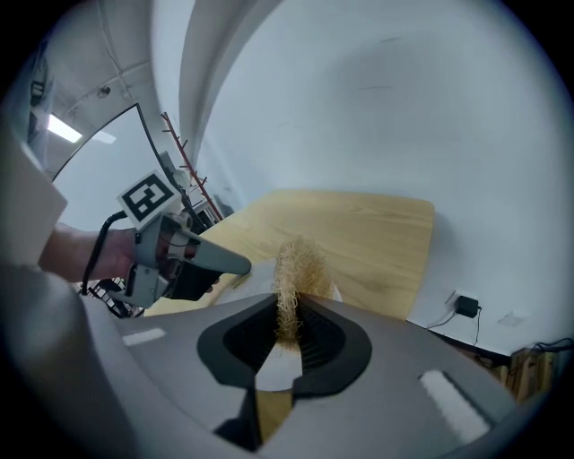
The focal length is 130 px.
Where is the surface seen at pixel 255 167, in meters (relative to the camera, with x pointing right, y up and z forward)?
(-0.169, 0.302, 0.641)

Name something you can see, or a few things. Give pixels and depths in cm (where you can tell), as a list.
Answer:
- scrubber (297, 274): 10.7 cm
- plate (273, 363)

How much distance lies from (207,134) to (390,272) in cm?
127.7

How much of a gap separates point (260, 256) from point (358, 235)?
0.18 meters

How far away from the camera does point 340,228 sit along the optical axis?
0.788 feet

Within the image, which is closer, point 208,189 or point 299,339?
point 299,339

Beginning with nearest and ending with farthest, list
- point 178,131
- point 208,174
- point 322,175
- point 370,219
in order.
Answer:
point 370,219 < point 322,175 < point 178,131 < point 208,174

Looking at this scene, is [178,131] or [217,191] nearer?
[178,131]

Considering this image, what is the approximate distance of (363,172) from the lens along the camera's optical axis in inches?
11.23

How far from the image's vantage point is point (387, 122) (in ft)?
0.60

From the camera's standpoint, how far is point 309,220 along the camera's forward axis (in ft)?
0.97

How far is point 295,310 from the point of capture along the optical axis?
0.09 meters

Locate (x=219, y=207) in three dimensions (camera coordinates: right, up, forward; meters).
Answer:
(-1.221, 0.342, 2.222)

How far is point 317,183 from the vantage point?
414 mm

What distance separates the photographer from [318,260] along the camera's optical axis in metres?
0.12

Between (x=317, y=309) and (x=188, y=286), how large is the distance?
152mm

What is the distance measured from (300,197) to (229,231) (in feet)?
0.81

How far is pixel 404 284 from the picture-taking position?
0.12 meters
